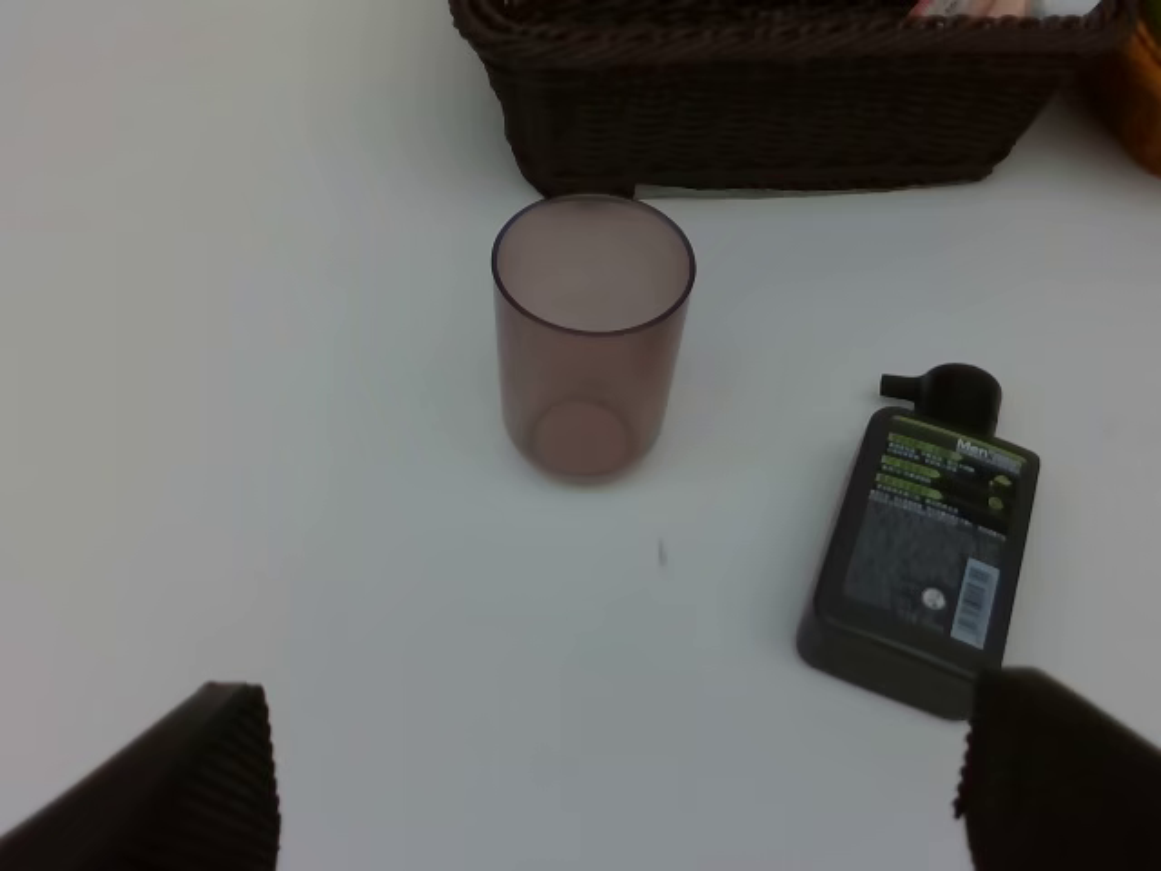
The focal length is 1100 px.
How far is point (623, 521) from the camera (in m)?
0.429
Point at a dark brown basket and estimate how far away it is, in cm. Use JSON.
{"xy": [712, 95], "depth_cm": 47.1}
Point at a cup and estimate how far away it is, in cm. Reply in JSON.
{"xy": [594, 271], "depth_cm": 41.4}
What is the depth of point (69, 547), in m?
0.411
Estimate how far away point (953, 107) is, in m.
0.492
